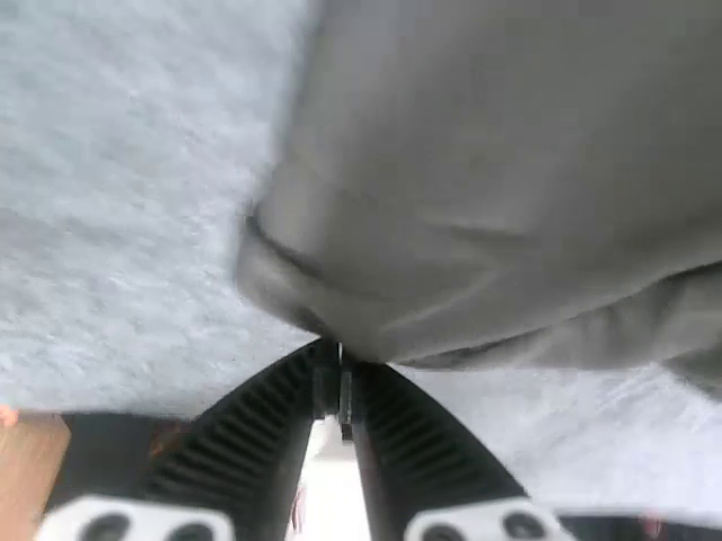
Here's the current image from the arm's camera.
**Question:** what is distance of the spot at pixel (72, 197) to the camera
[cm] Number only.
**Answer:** 13.4

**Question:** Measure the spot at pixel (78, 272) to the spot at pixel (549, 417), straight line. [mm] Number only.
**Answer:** 199

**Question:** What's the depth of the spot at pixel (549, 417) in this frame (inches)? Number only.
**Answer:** 9.2

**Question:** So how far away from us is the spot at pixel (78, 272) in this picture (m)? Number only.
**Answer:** 0.159

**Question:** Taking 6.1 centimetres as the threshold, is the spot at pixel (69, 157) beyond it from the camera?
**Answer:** yes

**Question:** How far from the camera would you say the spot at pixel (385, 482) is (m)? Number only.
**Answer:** 0.085

